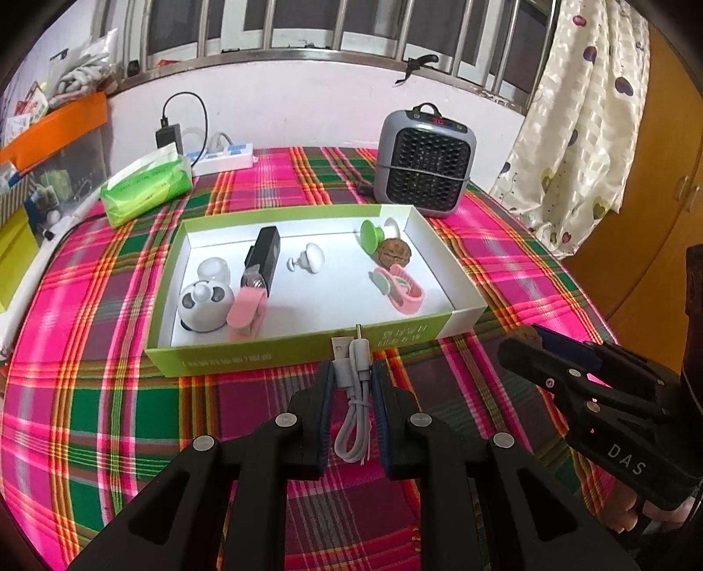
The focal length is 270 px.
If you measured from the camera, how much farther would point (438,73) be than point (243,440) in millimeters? 357
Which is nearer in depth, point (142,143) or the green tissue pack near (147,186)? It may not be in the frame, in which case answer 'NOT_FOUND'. green tissue pack near (147,186)
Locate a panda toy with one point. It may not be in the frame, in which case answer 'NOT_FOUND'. (204,305)
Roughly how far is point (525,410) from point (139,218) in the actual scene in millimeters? 481
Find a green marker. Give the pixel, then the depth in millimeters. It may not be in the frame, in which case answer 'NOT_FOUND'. NOT_FOUND
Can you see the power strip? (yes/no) Yes.
